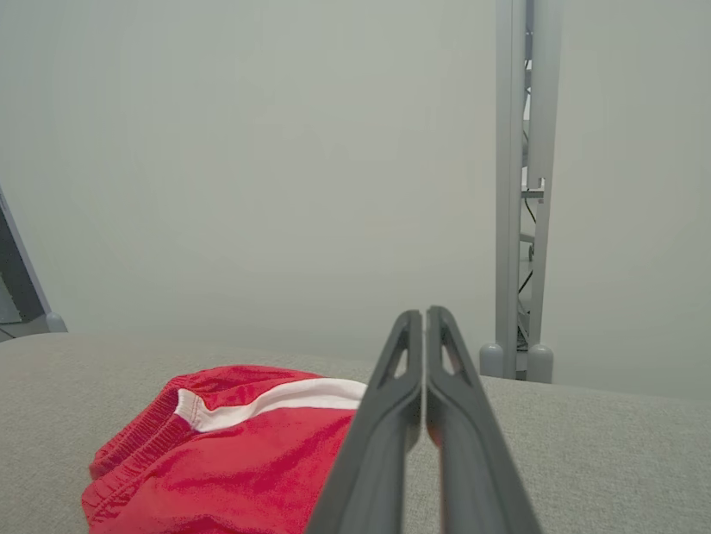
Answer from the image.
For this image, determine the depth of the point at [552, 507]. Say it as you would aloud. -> Twenty-four centimetres
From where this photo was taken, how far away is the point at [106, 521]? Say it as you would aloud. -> Twenty-six centimetres
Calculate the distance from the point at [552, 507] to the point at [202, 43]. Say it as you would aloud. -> Sixty-nine centimetres
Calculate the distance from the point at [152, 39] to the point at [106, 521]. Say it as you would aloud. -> Sixty-four centimetres
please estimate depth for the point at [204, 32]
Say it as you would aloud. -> Sixty-two centimetres
